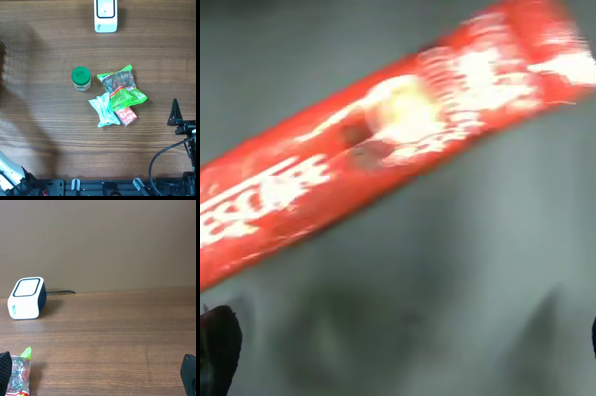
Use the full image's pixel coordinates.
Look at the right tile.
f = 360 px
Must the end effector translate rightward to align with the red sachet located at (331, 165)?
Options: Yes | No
No

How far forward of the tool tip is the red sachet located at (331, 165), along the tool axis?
16 mm.

